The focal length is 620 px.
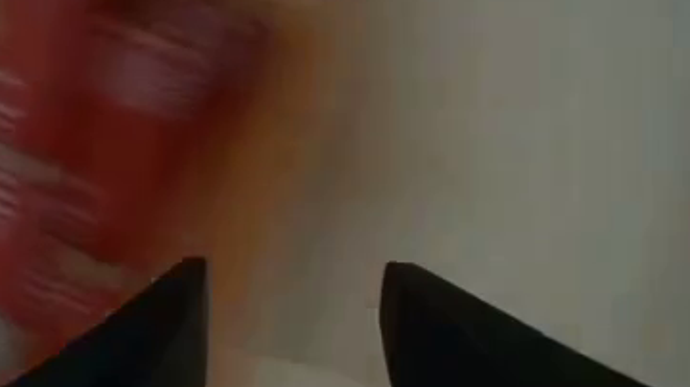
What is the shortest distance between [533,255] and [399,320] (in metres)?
0.14

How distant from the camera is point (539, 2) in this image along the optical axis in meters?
0.22

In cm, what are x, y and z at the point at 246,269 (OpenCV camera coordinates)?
(-3.7, 2.8, 22.8)

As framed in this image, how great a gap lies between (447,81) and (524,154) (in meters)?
0.04

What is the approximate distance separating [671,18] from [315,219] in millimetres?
134

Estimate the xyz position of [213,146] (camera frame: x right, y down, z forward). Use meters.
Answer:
(-0.046, -0.016, 0.213)

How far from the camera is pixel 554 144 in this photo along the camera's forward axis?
8.82 inches

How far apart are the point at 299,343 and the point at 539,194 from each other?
0.10 metres

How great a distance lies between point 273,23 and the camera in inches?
8.35

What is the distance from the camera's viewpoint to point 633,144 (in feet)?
0.74

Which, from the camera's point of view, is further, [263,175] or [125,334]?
[263,175]

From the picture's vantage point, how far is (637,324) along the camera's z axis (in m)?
0.23

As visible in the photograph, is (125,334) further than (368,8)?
No

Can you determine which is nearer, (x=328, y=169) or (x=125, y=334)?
(x=125, y=334)

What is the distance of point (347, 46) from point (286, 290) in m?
0.09

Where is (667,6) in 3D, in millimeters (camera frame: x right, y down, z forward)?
(103, -61, 217)

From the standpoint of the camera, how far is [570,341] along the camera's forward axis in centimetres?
23.5

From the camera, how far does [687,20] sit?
0.22 metres

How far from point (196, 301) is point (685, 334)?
0.21 m

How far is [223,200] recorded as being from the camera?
0.730 ft

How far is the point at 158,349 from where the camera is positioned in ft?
0.22
